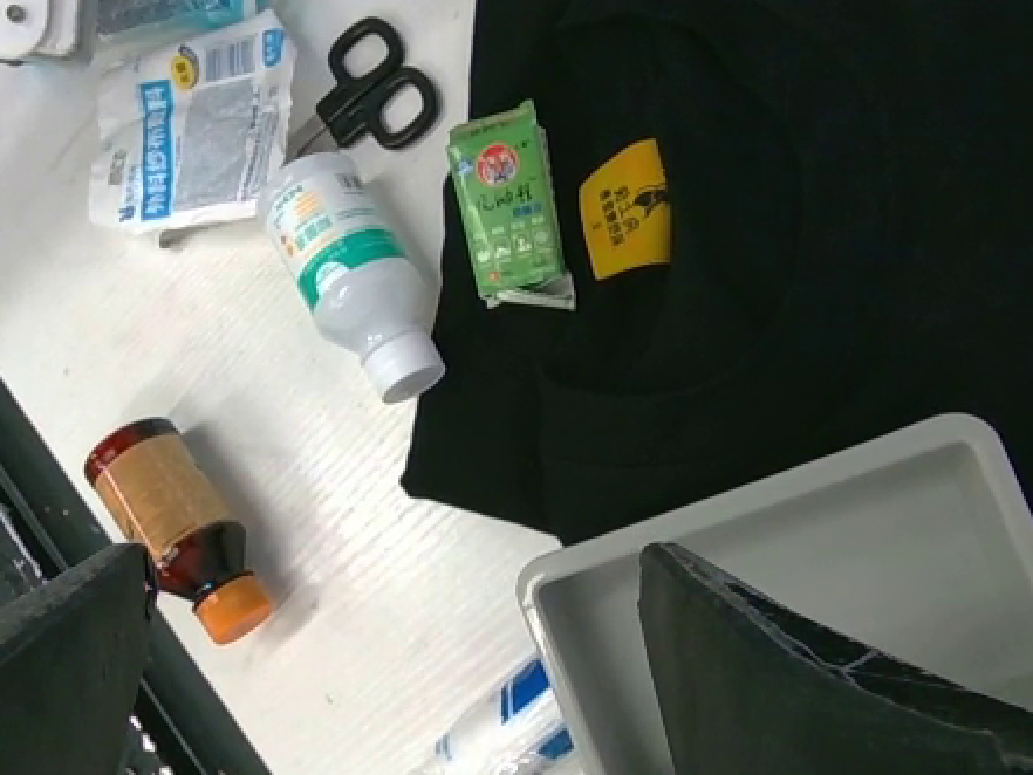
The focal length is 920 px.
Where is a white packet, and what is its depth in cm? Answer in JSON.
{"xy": [195, 113], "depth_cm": 40.9}
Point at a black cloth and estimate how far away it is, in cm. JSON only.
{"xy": [891, 92], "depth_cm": 29.2}
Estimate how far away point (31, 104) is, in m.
0.47
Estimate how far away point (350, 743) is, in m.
0.39
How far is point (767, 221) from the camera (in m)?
0.30
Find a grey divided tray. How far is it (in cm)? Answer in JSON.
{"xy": [902, 542], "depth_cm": 28.7}
